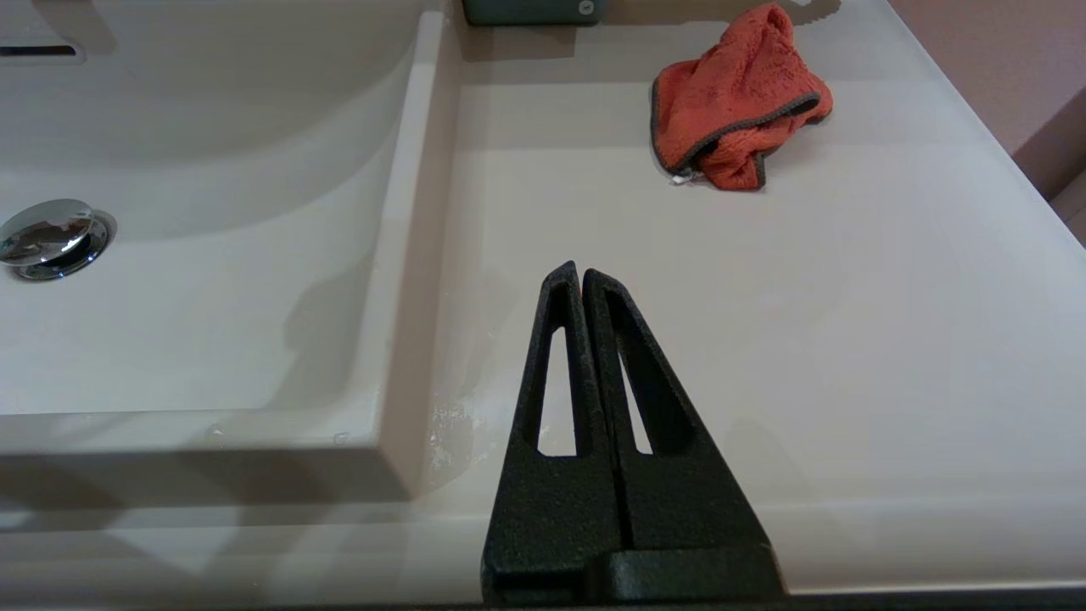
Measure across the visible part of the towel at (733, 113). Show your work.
True size ≈ 11.4 cm
Edges: (660, 165), (805, 63)
Apparent size = sqrt((805 - 660)^2 + (165 - 63)^2) = 177 px
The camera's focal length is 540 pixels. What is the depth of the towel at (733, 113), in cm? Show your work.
Depth = focal length * true size / apparent size = 540 * 11.4 / 177 = 34.8 cm
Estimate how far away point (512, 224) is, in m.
0.327
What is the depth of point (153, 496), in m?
0.221
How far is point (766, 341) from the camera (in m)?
0.278
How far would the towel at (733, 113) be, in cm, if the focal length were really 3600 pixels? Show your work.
Depth = focal length * true size / apparent size = 3600 * 11.4 / 177 = 231.9 cm
